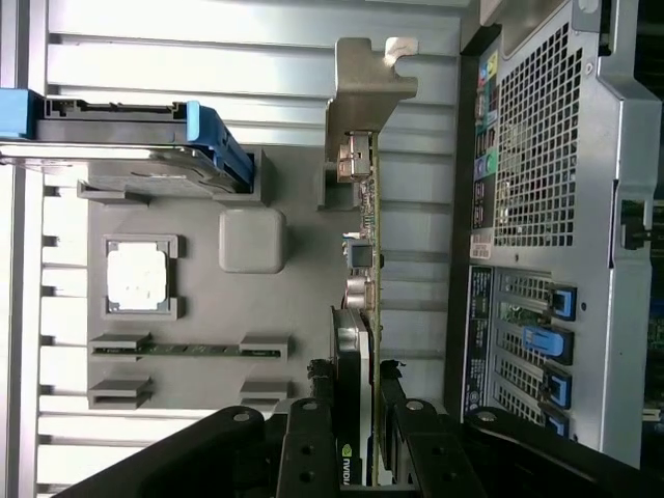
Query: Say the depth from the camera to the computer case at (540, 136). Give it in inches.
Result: about 8.8 inches
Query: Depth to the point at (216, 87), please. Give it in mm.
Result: about 324 millimeters
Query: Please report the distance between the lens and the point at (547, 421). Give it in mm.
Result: about 199 millimeters
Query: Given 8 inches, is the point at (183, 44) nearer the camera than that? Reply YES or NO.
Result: NO
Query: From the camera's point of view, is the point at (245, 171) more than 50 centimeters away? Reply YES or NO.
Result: NO
